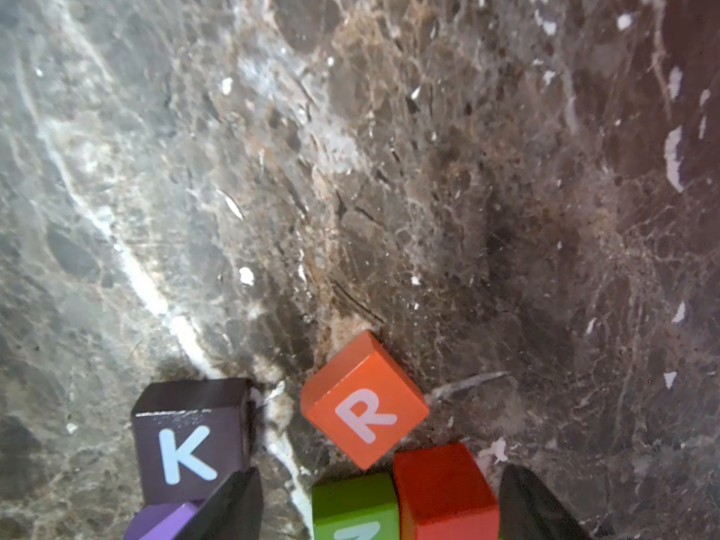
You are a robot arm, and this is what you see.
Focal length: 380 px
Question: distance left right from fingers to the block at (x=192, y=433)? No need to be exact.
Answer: left: 5 cm

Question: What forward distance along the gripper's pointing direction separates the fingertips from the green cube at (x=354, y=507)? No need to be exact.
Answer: 2 cm

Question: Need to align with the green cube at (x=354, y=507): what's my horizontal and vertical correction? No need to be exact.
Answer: left: 1 cm; down: 4 cm

